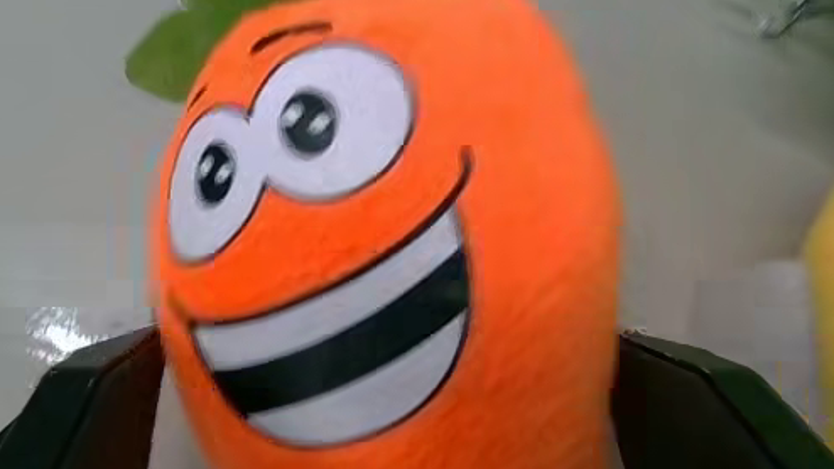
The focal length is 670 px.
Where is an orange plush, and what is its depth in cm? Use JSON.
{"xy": [387, 210], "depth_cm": 8.2}
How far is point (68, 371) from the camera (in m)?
0.078
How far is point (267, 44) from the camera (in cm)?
9.9
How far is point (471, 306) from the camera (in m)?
0.078
